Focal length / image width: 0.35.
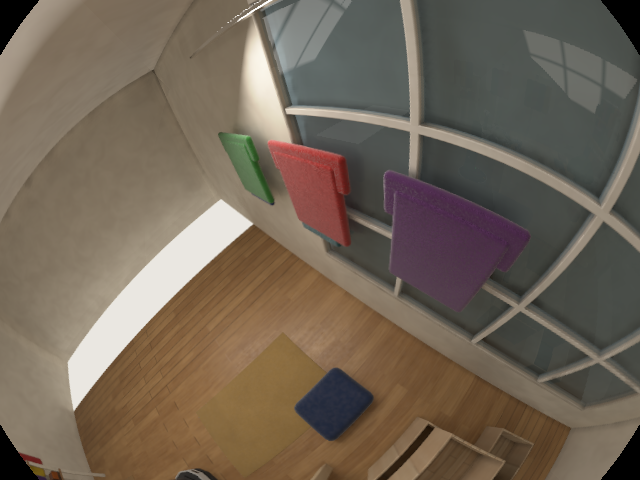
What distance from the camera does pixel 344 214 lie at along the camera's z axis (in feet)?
3.995

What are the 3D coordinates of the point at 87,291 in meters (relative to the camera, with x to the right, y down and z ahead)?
(-4.848, 1.074, 2.717)

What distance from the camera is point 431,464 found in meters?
0.904

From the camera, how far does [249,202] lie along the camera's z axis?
3.024m

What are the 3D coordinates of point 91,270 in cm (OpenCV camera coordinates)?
(-456.0, 60.9, 272.6)

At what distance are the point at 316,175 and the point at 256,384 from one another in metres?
2.242

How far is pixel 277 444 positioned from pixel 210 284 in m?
2.415

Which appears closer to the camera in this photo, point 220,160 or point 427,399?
point 427,399

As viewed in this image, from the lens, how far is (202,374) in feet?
7.123

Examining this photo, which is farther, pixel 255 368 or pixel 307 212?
pixel 255 368

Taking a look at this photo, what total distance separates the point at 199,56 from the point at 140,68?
68.55 inches

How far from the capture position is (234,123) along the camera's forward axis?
169.4cm

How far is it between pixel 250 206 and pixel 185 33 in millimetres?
2445

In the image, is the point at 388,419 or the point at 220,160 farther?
the point at 220,160

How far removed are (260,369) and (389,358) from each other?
140.9cm

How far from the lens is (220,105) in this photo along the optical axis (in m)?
1.631

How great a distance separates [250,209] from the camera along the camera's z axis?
10.647 ft

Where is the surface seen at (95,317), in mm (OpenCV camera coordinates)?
(-5070, 1750, 2955)

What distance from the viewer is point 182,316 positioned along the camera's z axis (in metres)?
2.785

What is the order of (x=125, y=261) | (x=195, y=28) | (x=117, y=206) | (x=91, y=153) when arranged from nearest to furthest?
(x=195, y=28)
(x=91, y=153)
(x=117, y=206)
(x=125, y=261)

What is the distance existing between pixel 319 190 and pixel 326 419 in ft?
6.431

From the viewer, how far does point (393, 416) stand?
5.198ft

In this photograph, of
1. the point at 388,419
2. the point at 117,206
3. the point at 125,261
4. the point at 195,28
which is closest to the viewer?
the point at 195,28
